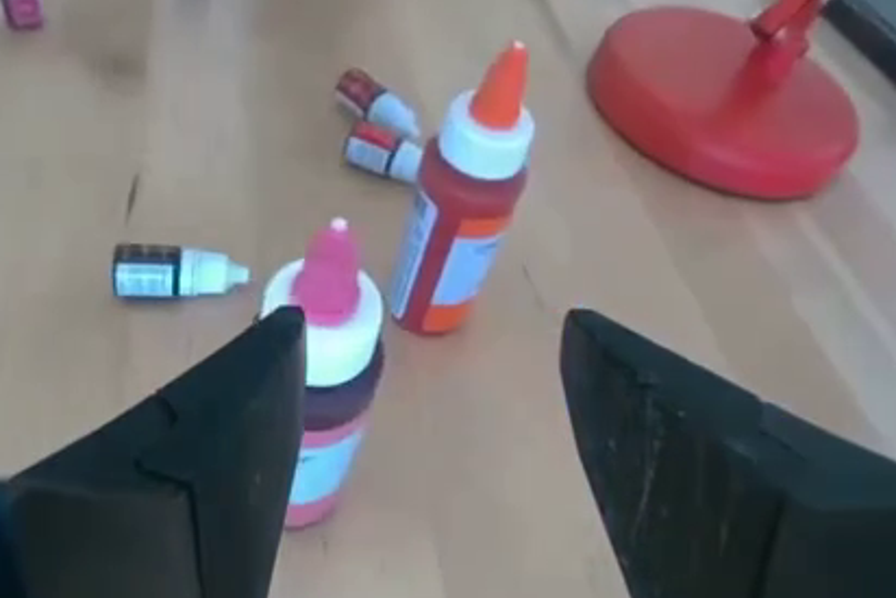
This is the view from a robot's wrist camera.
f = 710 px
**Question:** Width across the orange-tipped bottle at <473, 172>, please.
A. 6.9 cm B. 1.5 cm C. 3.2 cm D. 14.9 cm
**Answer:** C.

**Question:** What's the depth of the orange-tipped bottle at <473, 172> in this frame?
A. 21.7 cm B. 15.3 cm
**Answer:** A.

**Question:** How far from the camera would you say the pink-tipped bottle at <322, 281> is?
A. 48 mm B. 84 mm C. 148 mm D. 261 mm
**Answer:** C.

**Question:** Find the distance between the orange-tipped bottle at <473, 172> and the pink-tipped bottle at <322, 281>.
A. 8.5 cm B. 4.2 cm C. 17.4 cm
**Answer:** A.

